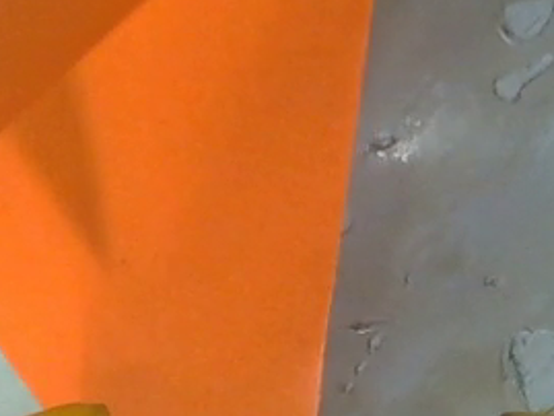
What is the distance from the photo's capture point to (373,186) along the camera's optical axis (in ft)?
0.441

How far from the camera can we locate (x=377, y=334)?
134 millimetres

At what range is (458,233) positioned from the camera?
0.437 feet

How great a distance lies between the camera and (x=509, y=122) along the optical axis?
0.133 metres

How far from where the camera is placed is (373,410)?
134 millimetres

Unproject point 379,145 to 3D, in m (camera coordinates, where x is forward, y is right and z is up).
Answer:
(0.135, 0.017, 0.011)

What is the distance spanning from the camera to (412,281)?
134 millimetres

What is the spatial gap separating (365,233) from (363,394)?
26mm

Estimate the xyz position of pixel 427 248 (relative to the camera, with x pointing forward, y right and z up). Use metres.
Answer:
(0.134, 0.025, -0.006)

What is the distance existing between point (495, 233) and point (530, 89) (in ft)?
0.081

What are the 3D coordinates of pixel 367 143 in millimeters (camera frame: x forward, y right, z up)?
(135, 15, 11)

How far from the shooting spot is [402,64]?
13.4cm

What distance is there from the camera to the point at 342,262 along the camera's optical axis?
0.135m

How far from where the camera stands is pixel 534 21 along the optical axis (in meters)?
0.132
